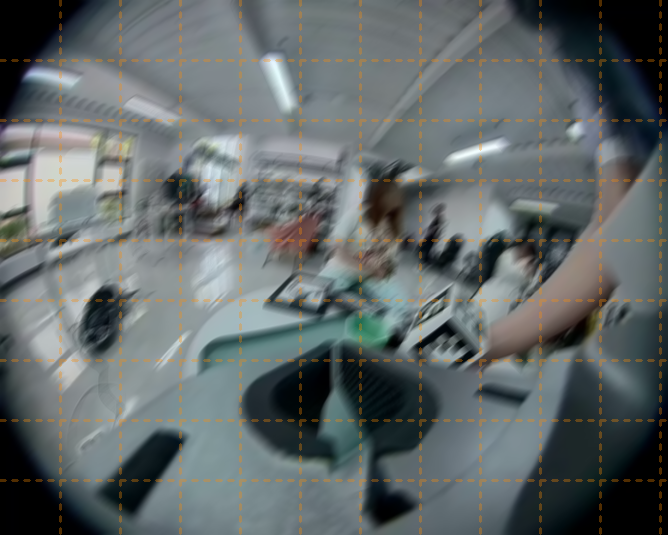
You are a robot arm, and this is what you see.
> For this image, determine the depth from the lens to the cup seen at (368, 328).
0.25 metres.
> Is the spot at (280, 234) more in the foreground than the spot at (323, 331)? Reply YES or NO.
NO.
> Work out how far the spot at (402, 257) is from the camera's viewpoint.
4.44 metres.
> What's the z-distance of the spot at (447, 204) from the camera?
4.19 metres.
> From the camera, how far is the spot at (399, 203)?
0.91 metres.
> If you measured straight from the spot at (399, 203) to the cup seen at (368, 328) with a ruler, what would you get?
0.90 metres.
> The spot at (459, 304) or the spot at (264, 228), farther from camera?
The spot at (264, 228).
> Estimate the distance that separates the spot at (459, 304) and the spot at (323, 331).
0.27 metres.
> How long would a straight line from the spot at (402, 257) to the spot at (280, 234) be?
3.62 metres.
